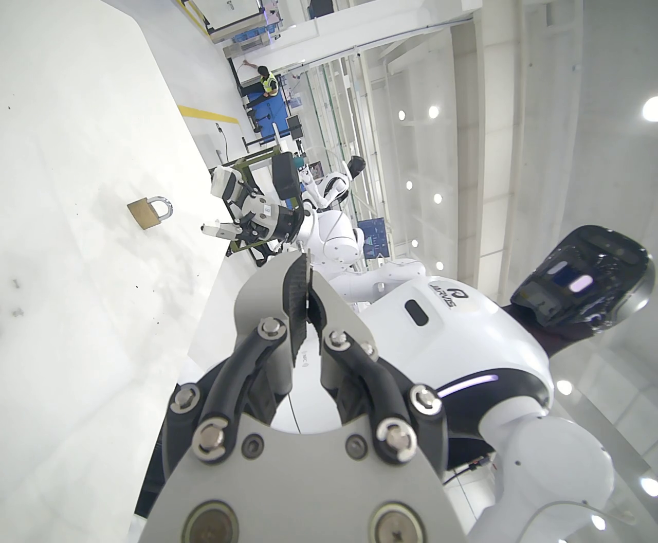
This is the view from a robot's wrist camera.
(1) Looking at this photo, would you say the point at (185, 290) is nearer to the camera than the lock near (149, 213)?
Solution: no
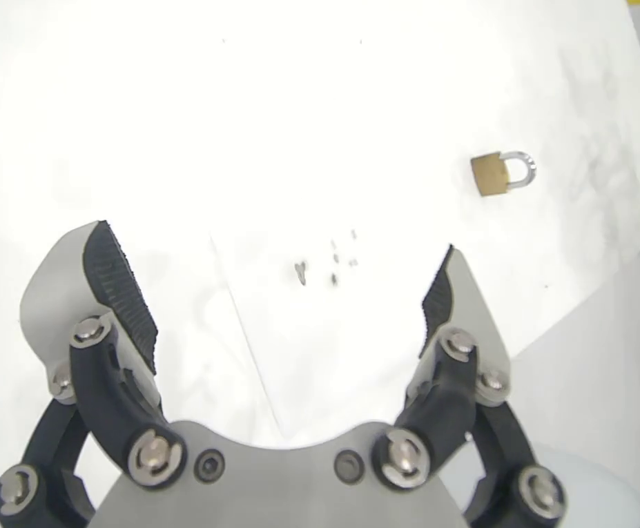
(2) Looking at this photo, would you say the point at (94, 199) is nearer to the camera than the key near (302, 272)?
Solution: yes
